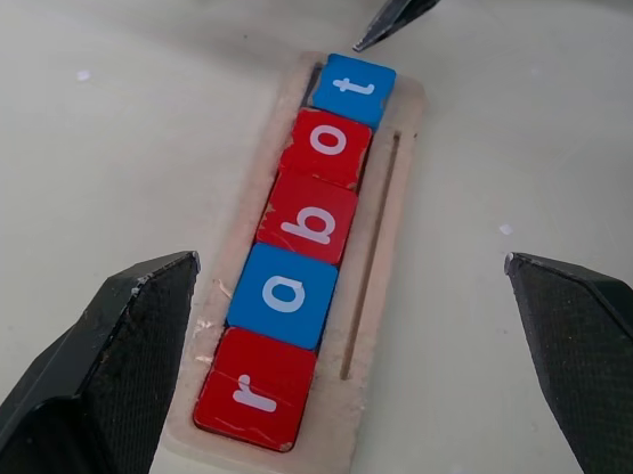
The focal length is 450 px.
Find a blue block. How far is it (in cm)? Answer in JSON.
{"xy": [283, 293], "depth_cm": 14.9}
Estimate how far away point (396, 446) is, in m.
0.140
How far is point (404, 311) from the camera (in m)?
0.158
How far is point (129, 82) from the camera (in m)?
0.182
